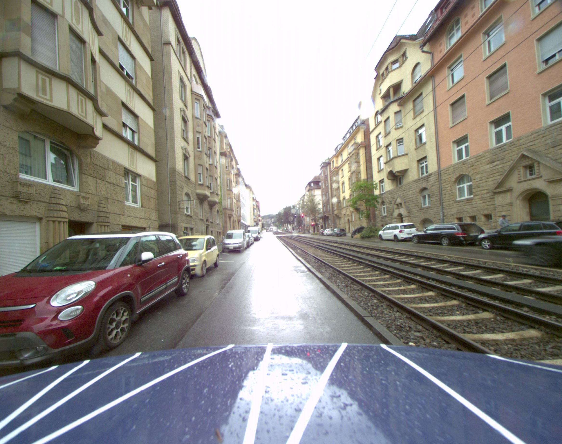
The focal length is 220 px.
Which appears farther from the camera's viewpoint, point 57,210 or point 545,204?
point 545,204

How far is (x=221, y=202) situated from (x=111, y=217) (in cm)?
2182

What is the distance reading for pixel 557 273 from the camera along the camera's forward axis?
272 inches

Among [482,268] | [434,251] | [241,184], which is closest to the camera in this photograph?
[482,268]

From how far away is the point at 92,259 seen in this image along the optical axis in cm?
435

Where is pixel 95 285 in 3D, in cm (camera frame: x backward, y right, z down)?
(-282, -253, 87)

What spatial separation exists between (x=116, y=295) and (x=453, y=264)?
10414 millimetres

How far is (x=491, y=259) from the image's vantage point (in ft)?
32.2

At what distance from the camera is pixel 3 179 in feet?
17.7

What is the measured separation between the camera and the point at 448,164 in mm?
20722

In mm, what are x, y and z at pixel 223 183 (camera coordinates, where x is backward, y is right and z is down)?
(-35743, -9576, -6174)

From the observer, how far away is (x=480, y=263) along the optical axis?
8435 millimetres

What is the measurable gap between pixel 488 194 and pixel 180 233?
75.6ft

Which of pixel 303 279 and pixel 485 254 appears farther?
pixel 485 254

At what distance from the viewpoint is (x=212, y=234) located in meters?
25.9

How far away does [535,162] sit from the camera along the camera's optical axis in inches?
555

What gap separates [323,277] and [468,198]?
18352 millimetres

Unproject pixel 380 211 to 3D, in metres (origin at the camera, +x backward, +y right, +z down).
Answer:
(-32.83, 14.35, -1.41)

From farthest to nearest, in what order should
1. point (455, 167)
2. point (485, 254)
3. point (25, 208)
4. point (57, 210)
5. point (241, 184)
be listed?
point (241, 184)
point (455, 167)
point (485, 254)
point (57, 210)
point (25, 208)

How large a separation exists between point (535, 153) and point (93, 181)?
23.4m

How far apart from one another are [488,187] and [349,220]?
28.0m

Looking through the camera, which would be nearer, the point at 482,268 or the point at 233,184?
the point at 482,268

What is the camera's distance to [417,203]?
2482 cm
